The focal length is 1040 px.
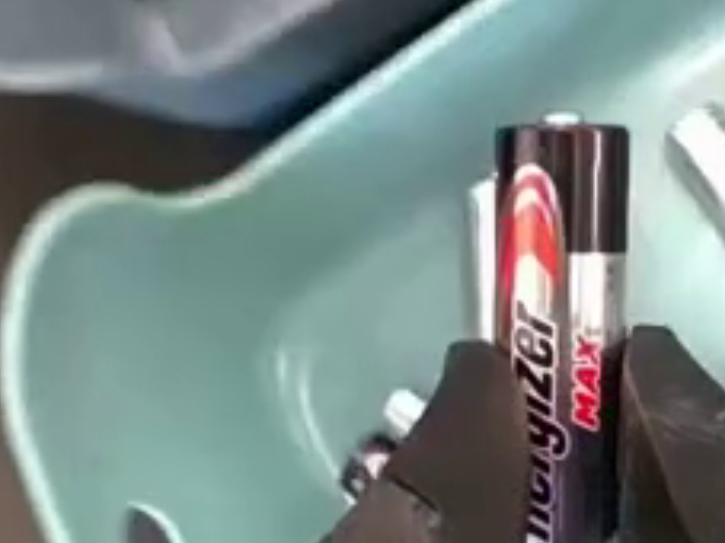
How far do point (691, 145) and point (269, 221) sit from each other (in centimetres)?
8.8

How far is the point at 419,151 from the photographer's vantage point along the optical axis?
217 millimetres

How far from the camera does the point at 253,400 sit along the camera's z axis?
0.230 metres

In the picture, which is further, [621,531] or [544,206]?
[544,206]

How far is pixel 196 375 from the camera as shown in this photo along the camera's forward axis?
0.700 feet

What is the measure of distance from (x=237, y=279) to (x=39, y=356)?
0.052m

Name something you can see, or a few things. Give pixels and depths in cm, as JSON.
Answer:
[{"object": "black-and-silver battery", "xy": [554, 276], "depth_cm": 10.1}]

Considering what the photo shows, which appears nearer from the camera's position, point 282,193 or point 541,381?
point 541,381

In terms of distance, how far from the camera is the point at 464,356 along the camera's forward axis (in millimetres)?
99

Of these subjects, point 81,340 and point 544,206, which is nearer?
point 544,206

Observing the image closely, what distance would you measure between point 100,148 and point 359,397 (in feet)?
0.327

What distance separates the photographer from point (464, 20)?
19.0cm

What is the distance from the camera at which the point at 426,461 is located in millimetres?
78

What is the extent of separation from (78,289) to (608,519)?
0.132m

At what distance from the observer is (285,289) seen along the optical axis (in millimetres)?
233

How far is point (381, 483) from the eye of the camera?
75 millimetres

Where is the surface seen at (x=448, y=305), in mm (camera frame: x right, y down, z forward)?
(19, 7, 232)

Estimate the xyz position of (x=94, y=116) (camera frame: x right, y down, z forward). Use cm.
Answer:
(-7.1, -4.1, 27.8)
